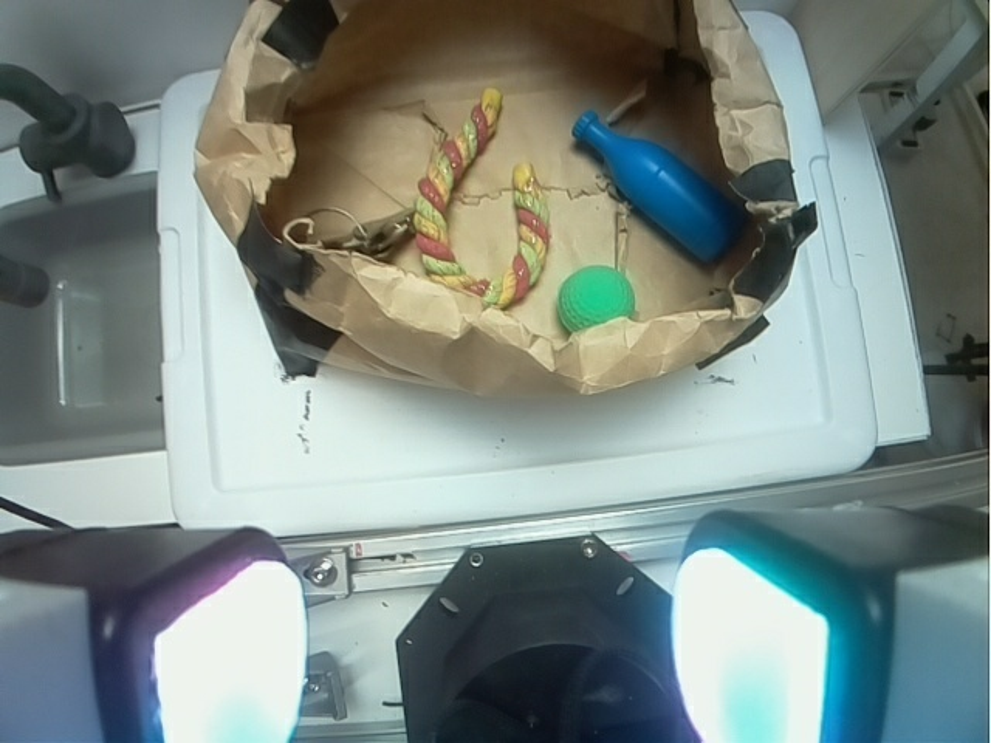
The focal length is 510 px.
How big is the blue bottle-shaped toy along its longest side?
109 mm

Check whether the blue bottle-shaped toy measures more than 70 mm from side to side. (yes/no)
no

